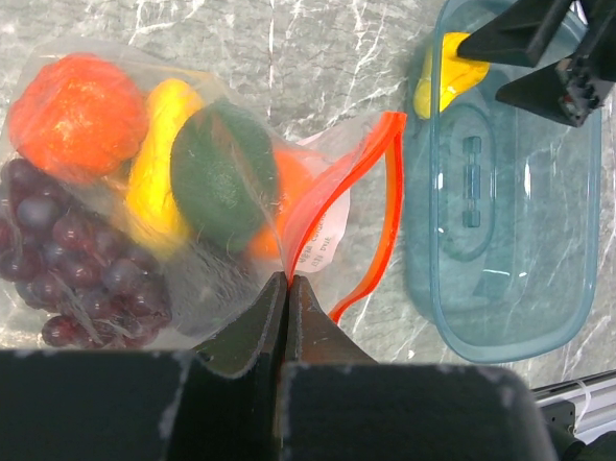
Q1. need distance the spot at pixel (10, 208) to the spot at pixel (529, 66)
[inches]
A1. about 14.5 inches

Q2. Which sits further from the lens, the spot at pixel (10, 208) or the spot at pixel (409, 330)?
A2. the spot at pixel (409, 330)

Q3. Seen from the camera, which is farther off, the spot at pixel (511, 252) or the spot at pixel (266, 107)?
A3. the spot at pixel (511, 252)

Q4. depth from camera for the spot at pixel (611, 409)
[inches]
A4. about 24.7 inches

Q5. Could you estimate how far the spot at pixel (422, 312) is from the camera? [inches]
A5. about 17.7 inches

